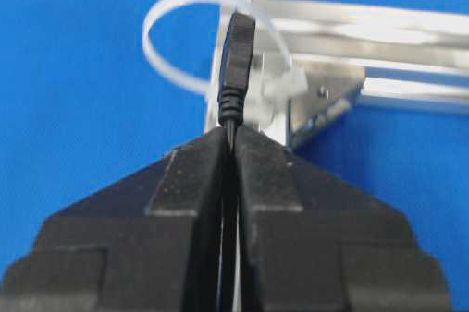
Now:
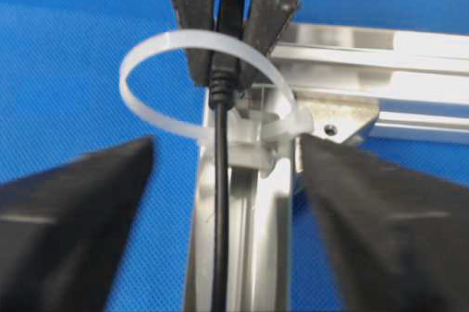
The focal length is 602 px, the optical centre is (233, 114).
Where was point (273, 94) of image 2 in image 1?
[273, 58]
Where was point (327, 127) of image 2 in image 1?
[319, 91]
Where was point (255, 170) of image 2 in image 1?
[256, 122]
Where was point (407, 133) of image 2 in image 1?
[385, 100]
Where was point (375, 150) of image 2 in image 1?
[357, 115]
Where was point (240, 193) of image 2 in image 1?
hidden
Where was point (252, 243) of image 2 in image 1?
hidden
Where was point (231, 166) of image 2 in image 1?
hidden
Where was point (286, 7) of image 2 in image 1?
moved
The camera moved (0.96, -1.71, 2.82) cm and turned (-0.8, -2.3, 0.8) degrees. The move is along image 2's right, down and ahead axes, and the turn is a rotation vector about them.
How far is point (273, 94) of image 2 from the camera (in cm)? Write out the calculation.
In image 1: (273, 58)
Lens distortion: small
With the camera's turn undone = (273, 58) rotated by (0.8, 2.3, -0.8) degrees = (297, 49)
Disparity in y = 49 - 94 = -45 px
Pixels from centre = 49 - 114 = -65 px
Depth = (focal length · move down - pixels from centre · move ahead) / disparity = (602 · (-1.71) - (-65) · 2.82) / (-45) = (-1029.42 - (-183.3)) / (-45) = -846.12 / (-45) = 18.8 cm
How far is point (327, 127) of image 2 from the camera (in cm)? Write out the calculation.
In image 1: (319, 91)
Lens distortion: small
With the camera's turn undone = (319, 91) rotated by (0.8, 2.3, -0.8) degrees = (343, 81)
Disparity in y = 81 - 127 = -46 px
Pixels from centre = 81 - 114 = -33 px
Depth = (focal length · move down - pixels from centre · move ahead) / disparity = (602 · (-1.71) - (-33) · 2.82) / (-46) = (-1029.42 - (-93.06)) / (-46) = -936.36 / (-46) = 20.4 cm
